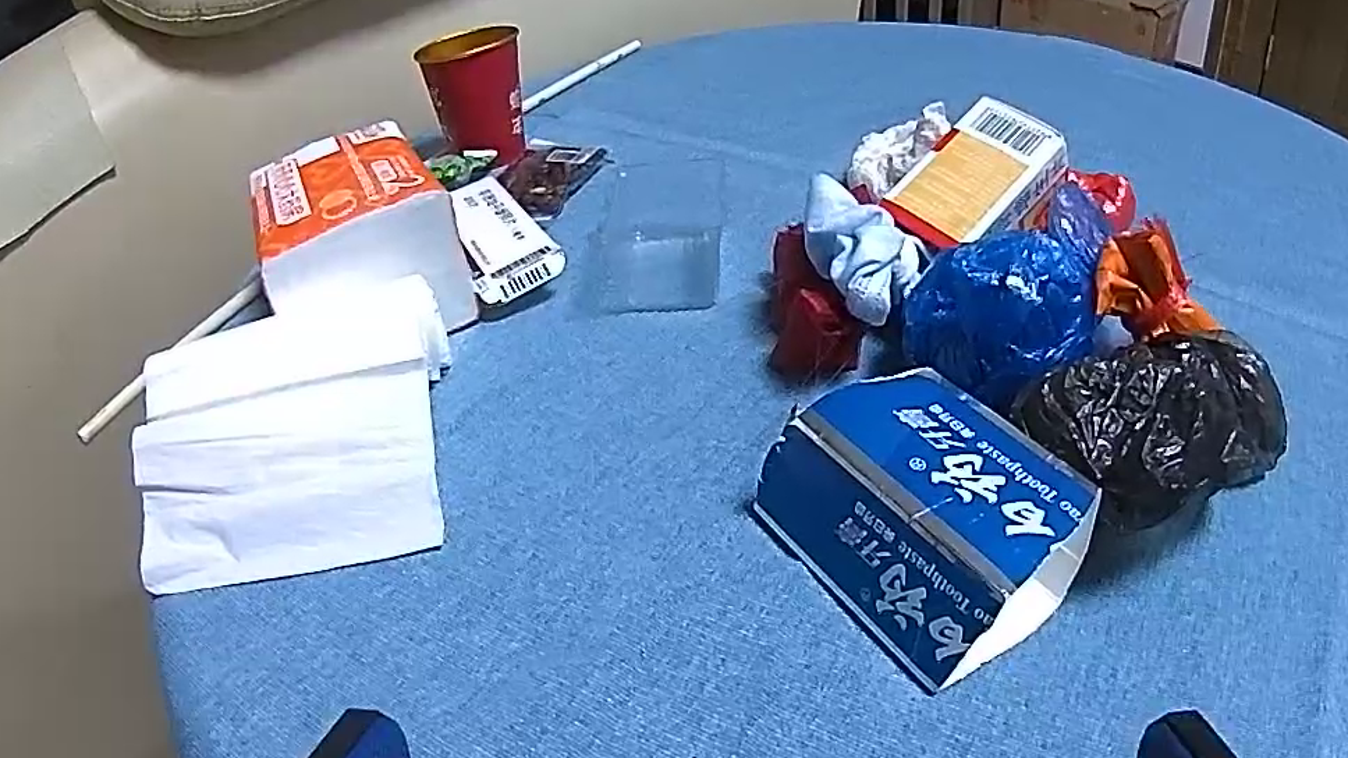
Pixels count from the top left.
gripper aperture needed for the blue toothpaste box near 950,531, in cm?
9.7 cm wide.
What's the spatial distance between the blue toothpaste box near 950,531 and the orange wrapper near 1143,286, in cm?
Around 15.2 cm, point to point.
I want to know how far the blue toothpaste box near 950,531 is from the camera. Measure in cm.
Its depth is about 22.9 cm.
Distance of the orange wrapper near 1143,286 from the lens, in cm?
30.6 cm from the camera.
